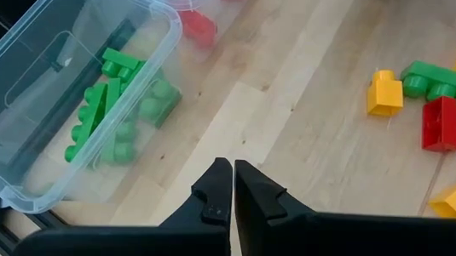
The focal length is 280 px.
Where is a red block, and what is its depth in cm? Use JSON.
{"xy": [445, 138], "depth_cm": 32.3}
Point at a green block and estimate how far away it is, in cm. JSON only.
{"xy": [431, 81], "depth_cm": 35.5}
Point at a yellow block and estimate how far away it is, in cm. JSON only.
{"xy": [384, 94], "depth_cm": 35.4}
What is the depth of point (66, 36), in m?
0.39
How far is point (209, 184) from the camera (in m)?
0.08
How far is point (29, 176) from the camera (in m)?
0.42
